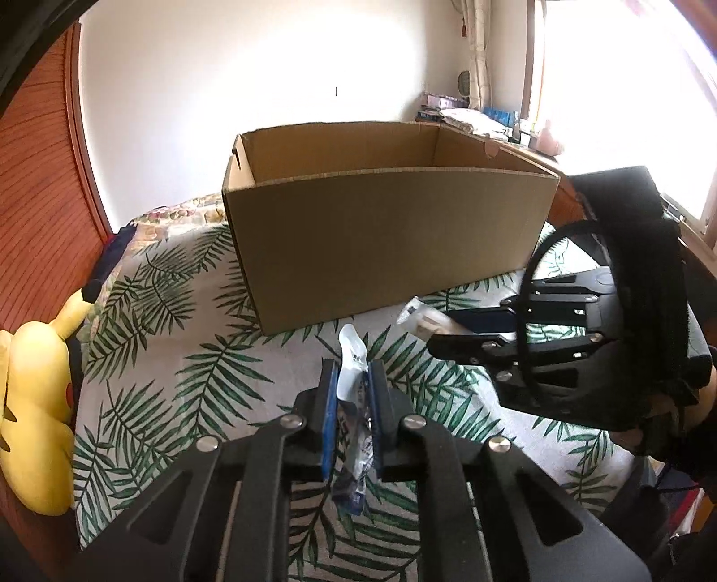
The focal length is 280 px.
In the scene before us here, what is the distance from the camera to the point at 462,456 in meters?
0.068

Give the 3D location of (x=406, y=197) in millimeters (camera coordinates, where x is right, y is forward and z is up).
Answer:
(31, 164, 63)

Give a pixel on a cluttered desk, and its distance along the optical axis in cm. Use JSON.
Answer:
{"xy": [475, 117], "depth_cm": 141.3}

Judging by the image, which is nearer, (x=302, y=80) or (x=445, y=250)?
(x=445, y=250)

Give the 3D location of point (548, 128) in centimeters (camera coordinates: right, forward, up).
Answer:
(111.6, 108.2, 98.7)

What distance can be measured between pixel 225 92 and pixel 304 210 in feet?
6.202

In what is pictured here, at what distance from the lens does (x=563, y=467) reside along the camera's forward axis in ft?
0.404

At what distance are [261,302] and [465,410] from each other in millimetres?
159

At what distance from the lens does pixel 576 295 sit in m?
0.132

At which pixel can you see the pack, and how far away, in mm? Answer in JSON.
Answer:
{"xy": [424, 316], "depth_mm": 187}

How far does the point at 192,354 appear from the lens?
19.1 cm

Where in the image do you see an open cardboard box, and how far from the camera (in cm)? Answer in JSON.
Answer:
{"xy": [386, 233], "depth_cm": 17.9}

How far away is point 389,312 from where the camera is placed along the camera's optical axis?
233mm

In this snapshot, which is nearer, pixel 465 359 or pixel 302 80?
pixel 465 359

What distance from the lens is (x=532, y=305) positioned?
15.4 cm

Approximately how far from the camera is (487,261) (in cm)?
24.9

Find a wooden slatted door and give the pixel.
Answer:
(41, 188)

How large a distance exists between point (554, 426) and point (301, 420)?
189 millimetres

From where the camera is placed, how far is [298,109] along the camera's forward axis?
1549 millimetres

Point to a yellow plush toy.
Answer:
(36, 403)

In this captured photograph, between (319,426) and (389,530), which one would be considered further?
(389,530)

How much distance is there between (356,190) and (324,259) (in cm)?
5.0
